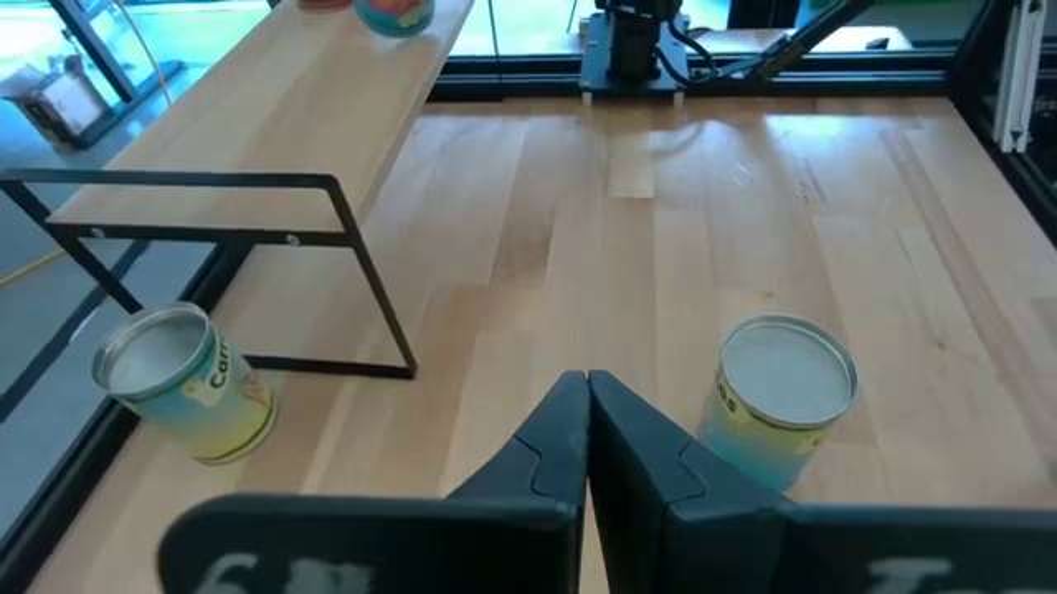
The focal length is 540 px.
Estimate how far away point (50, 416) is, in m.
1.38
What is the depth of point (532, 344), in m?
0.42
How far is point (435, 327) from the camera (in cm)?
43.6
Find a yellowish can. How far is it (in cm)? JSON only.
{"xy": [174, 383], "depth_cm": 30.6}
